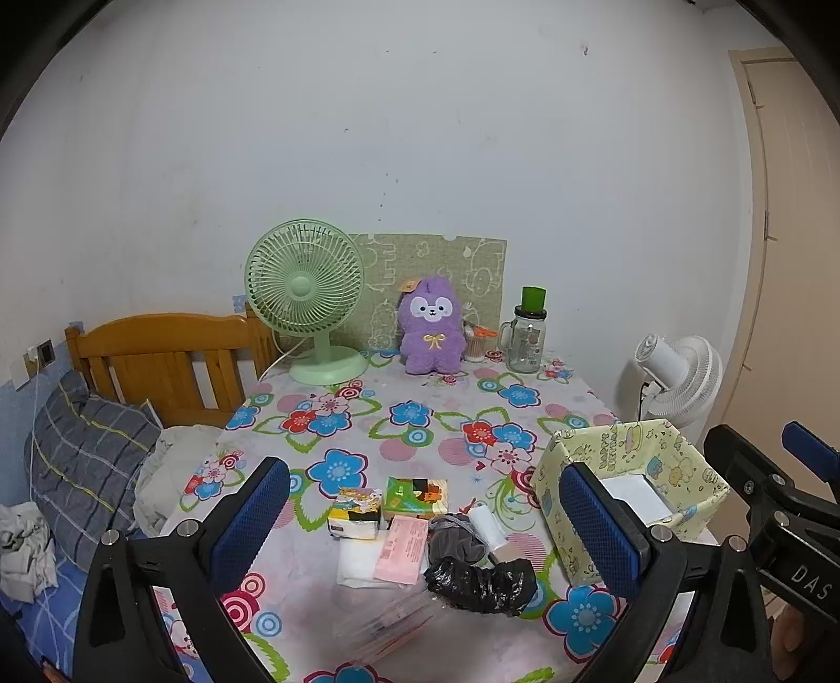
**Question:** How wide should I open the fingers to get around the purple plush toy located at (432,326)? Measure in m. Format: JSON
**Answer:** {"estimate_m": 0.13}

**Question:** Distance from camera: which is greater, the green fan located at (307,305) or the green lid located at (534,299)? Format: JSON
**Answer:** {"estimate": "green lid"}

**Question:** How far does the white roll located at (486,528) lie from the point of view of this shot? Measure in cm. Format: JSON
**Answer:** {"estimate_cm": 31}

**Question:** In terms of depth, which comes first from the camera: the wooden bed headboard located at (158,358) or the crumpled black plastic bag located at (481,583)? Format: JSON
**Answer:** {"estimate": "crumpled black plastic bag"}

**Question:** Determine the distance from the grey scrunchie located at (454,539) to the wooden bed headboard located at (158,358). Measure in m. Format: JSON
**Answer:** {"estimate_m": 0.95}

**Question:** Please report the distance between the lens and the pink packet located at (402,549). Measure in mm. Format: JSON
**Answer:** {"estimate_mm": 275}

